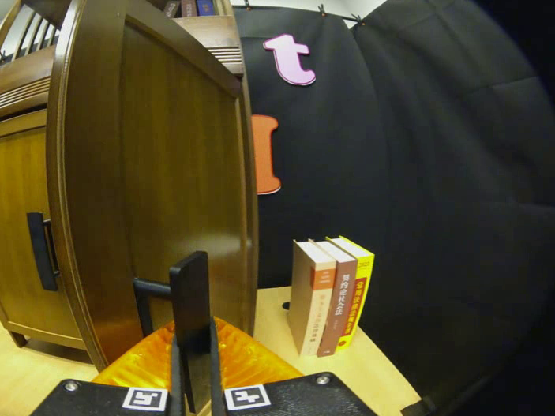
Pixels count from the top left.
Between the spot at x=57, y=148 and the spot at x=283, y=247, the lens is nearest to the spot at x=57, y=148.
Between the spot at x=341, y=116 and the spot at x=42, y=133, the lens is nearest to the spot at x=42, y=133.
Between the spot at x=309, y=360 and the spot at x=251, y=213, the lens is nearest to the spot at x=251, y=213.
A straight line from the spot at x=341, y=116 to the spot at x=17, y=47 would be 129.9 cm long.
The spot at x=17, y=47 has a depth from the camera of 28.0 cm.
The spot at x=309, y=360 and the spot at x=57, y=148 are 68.7 cm apart.
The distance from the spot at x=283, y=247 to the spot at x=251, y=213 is 75.1 cm.
